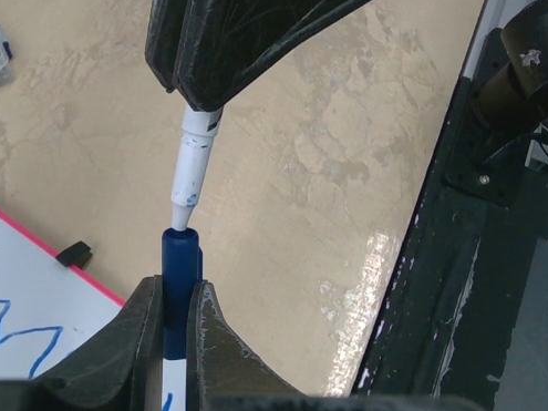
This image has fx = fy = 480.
I'm trying to figure out if the spot at pixel (261, 310) or the spot at pixel (357, 96) is closer to the camera. Which?
=> The spot at pixel (261, 310).
I'm trying to figure out if the spot at pixel (507, 130) or the spot at pixel (531, 95) is closer to the camera. Which?
=> The spot at pixel (531, 95).
Checking: how far is the spot at pixel (238, 266) from my camera right now?
=> 44.0 centimetres.
What is the depth value of the spot at pixel (524, 116)?
=> 47.1 centimetres.
I'm checking: the spot at pixel (60, 153) further than 87 centimetres from the camera? Return a boolean.
=> False
Not the pixel distance, the real one: how far is the spot at pixel (531, 95) from the spot at pixel (60, 153)?
=> 42.0 centimetres.
